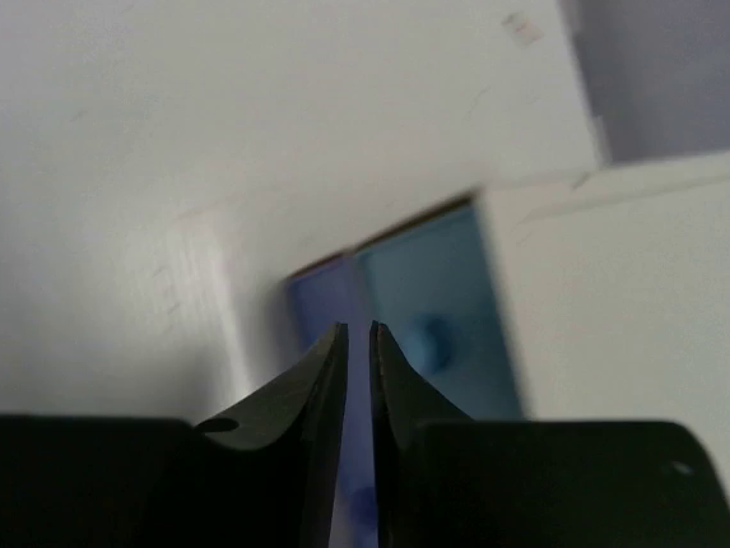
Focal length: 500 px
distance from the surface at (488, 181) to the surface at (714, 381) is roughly 21 cm
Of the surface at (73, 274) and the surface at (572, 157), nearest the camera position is the surface at (73, 274).
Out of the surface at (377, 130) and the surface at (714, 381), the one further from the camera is the surface at (377, 130).
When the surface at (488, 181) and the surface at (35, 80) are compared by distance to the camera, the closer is the surface at (35, 80).
